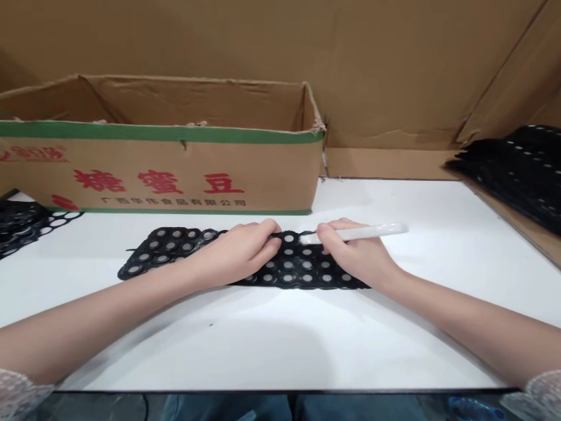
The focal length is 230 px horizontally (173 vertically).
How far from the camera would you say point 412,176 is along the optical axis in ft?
1.487

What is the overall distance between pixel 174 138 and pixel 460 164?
1.738 feet

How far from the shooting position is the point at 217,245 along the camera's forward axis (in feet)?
0.794

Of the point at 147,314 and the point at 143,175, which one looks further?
the point at 143,175

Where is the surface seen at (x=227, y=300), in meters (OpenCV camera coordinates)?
(-0.055, 0.128, 0.236)

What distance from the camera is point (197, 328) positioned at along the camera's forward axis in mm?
212

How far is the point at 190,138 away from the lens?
0.853ft

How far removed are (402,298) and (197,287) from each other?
194 millimetres

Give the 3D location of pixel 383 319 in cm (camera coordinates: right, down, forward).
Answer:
(10.3, 14.5, 20.6)

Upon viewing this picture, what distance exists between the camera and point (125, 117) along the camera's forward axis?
0.533 metres

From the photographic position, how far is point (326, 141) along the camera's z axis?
22.28 inches

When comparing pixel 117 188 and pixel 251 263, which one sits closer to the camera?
pixel 251 263

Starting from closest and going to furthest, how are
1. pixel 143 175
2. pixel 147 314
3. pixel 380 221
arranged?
pixel 147 314 < pixel 143 175 < pixel 380 221

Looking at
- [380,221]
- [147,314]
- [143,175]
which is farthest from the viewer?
[380,221]

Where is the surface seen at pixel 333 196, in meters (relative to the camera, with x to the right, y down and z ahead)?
(0.099, -0.033, 0.416)

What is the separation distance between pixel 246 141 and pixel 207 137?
1.58 inches

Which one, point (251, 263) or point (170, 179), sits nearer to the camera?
point (251, 263)

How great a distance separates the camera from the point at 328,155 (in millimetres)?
543

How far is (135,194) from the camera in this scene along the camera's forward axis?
341mm

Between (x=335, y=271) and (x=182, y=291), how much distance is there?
163mm

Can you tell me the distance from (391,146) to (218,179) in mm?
461

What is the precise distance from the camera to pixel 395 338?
0.618 feet

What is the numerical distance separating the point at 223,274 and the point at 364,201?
11.49 inches
